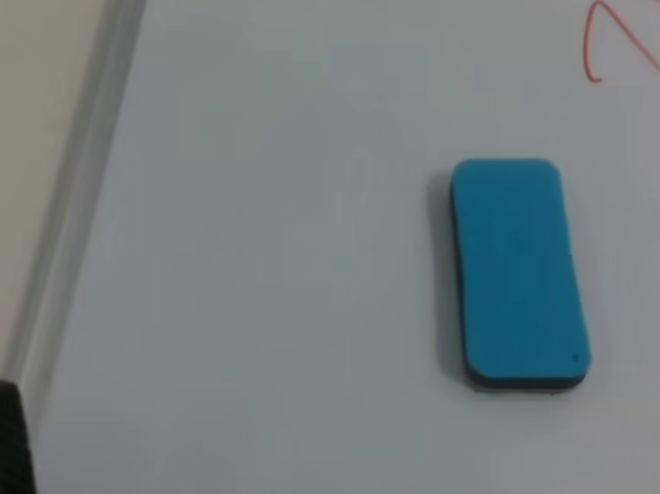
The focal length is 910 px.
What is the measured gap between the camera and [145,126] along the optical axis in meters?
0.463

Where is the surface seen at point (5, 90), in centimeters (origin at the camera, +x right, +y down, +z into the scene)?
(-17.1, -8.2, 47.9)

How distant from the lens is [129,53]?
492 millimetres

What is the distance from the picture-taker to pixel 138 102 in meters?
0.472

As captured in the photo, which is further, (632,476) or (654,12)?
(654,12)

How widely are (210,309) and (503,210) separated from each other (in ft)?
0.455

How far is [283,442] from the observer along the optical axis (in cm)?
36.7

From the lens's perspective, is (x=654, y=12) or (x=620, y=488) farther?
(x=654, y=12)

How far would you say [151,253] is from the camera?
1.385 feet

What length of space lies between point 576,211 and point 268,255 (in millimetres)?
145

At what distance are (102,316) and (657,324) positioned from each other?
24.2cm

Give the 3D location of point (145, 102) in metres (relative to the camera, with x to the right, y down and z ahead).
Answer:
(-0.095, -0.075, 0.471)

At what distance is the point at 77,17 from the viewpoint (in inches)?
19.95

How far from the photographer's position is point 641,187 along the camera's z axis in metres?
0.434

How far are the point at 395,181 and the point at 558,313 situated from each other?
104mm

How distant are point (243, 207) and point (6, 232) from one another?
0.112 m

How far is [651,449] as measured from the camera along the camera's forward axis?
36.3 centimetres

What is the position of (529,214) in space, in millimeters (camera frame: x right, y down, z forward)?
(89, -14, 409)

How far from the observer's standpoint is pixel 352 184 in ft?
1.439

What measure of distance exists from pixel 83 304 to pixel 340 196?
12.8 centimetres
